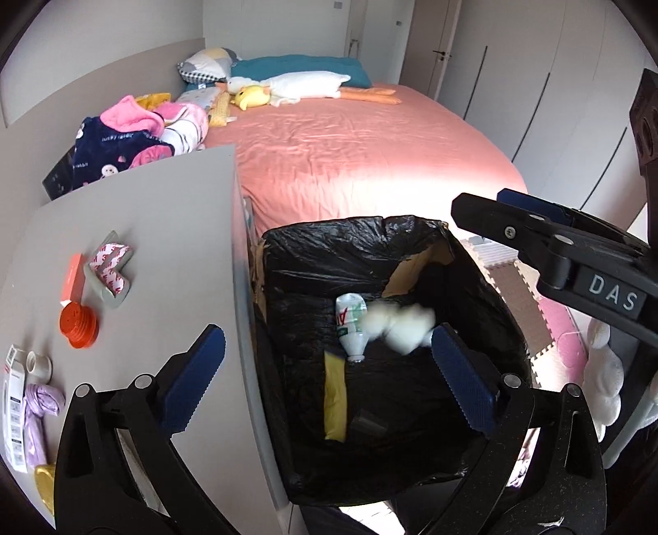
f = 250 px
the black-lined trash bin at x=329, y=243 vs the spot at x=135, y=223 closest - The spot at x=135, y=223
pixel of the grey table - x=165, y=231
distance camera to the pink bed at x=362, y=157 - 36.2 inches
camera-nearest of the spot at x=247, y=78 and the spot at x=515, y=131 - The spot at x=247, y=78
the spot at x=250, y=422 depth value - 5.7 inches
